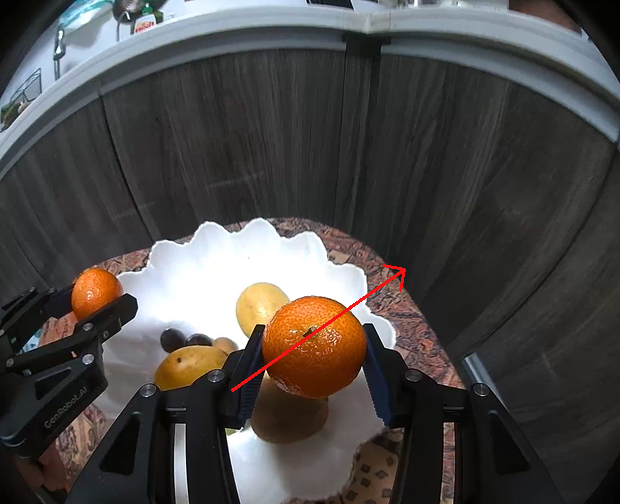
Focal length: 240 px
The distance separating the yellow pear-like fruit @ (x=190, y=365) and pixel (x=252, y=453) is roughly 9.5 centimetres.
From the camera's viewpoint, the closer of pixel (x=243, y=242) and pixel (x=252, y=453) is pixel (x=252, y=453).
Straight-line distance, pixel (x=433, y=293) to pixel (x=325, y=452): 27.4 centimetres.
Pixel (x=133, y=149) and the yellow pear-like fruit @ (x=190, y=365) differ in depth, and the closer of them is the yellow pear-like fruit @ (x=190, y=365).
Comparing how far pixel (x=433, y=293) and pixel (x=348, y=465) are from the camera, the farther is pixel (x=433, y=293).
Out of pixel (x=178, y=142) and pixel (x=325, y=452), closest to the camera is pixel (x=325, y=452).
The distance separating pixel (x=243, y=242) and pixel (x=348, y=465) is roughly 23.7 centimetres.
